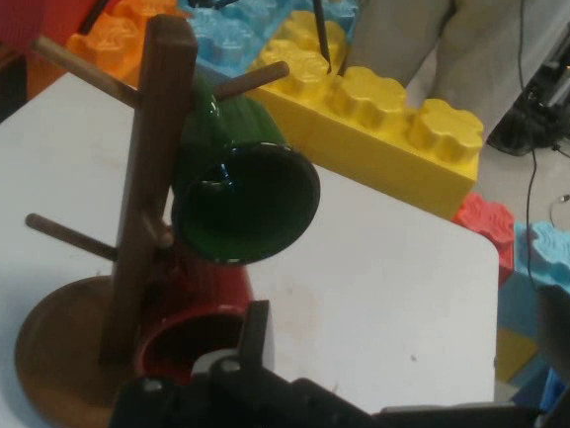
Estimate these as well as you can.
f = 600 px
Between pixel (75, 44) and the tree near (149, 202), the greater distance from the camera belongs to pixel (75, 44).
Taking depth into account, pixel (552, 129) and the tree near (149, 202) are 188 centimetres apart.
The distance from the camera to pixel (96, 422) comes out to 44 centimetres.
